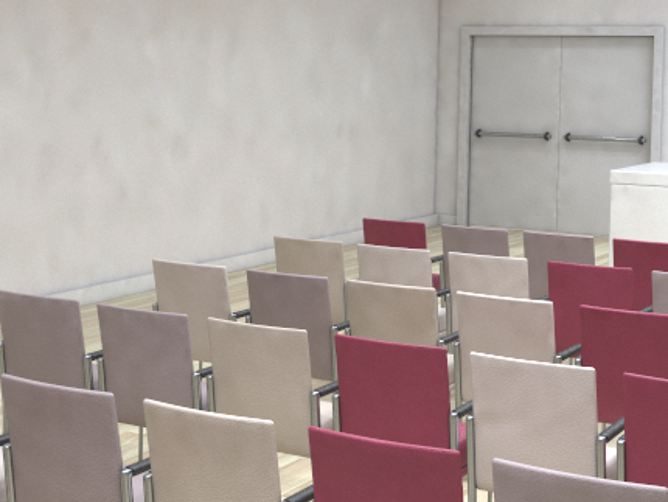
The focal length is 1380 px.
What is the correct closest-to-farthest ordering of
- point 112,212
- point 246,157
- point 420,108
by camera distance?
point 112,212
point 246,157
point 420,108

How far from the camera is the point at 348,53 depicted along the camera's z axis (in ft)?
47.7

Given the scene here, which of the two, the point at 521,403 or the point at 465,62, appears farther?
the point at 465,62

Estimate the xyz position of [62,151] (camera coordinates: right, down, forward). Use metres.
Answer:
(-2.06, -0.75, 10.36)

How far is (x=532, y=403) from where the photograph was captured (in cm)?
491

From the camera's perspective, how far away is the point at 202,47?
1198cm

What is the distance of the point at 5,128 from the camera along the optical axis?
9.74m

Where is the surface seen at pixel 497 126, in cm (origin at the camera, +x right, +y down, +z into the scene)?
(194, -148, 1652)

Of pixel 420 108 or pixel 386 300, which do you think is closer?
pixel 386 300

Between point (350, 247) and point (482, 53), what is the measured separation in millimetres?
3425

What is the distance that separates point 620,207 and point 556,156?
4.19 meters

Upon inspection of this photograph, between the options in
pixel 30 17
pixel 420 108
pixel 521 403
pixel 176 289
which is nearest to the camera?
pixel 521 403

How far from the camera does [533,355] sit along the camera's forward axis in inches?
245

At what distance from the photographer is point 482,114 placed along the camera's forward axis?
16592 mm

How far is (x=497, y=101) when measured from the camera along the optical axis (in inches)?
649

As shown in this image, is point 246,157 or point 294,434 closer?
point 294,434

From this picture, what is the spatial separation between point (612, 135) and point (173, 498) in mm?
12468

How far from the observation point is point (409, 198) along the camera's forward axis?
16231mm

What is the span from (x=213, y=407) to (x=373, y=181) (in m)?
9.89

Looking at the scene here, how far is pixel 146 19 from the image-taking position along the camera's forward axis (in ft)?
36.7

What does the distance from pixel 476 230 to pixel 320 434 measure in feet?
16.7

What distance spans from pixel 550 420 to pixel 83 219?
6.42 m

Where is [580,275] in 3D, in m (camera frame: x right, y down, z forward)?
(1.27, 0.12, 7.33)
